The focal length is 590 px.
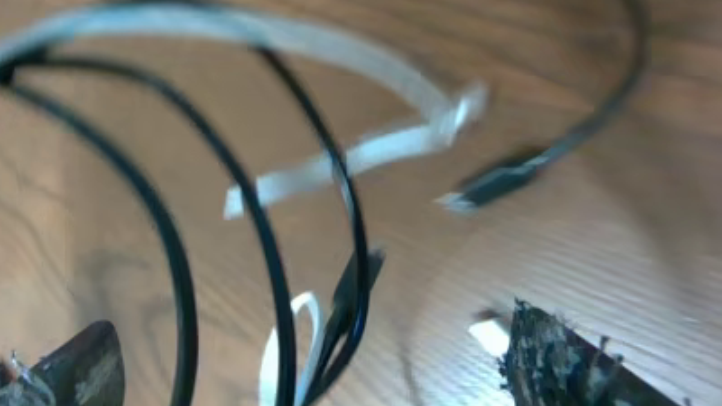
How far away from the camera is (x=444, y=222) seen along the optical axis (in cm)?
28.7

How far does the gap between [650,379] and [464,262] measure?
0.085 m

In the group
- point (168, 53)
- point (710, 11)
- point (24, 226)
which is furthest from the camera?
point (24, 226)

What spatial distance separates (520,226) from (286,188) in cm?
14.8

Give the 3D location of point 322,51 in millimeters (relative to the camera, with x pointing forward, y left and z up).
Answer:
(347, 24, 91)

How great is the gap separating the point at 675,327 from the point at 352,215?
0.512ft

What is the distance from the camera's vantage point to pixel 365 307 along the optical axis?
311 mm

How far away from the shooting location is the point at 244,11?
39.7 centimetres

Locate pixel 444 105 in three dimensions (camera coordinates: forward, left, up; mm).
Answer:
(292, -41, 48)

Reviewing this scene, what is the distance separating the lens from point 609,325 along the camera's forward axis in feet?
0.786

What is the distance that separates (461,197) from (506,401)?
0.091 m

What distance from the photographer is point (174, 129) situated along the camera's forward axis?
1.429 ft

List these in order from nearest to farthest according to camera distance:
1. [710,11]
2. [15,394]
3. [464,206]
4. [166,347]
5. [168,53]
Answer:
[15,394] < [710,11] < [464,206] < [166,347] < [168,53]

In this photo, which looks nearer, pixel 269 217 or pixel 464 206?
pixel 464 206

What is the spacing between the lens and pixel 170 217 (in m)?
0.428

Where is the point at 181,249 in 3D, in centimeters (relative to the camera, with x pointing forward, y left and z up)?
(41.6, 13.0, -3.4)

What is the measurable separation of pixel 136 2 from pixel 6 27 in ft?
1.083

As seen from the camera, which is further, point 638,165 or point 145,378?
point 145,378

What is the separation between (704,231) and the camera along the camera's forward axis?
22.3cm

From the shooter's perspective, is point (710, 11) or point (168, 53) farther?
point (168, 53)

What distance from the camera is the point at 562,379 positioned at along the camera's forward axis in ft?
0.296

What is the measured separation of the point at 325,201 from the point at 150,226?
180 mm

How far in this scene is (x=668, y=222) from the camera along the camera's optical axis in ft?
0.754
